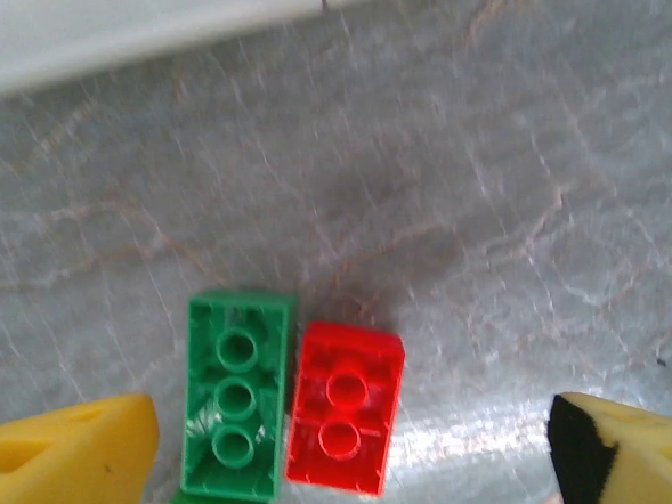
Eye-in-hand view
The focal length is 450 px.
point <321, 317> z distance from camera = 16.0 cm.
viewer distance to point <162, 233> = 16.1 cm.
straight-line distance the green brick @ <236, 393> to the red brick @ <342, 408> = 3.6 cm.
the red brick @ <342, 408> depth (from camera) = 14.0 cm.
